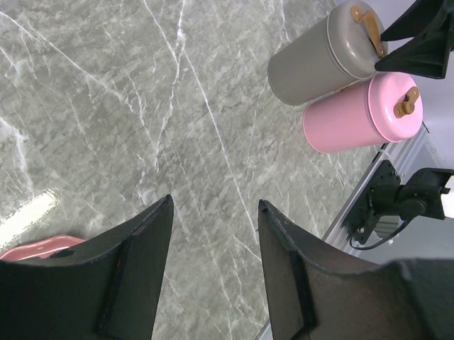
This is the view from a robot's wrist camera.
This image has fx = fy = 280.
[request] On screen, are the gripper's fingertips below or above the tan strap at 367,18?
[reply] below
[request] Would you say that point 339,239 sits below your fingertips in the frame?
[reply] yep
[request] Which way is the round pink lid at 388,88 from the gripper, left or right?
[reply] right
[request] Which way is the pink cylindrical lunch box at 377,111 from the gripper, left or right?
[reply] right
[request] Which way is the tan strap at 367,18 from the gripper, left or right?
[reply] right
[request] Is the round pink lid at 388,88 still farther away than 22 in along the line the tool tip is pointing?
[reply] nope
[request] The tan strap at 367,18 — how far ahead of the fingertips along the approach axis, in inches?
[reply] 12.1 in
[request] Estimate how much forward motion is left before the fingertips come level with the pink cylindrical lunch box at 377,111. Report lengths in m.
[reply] 0.235 m
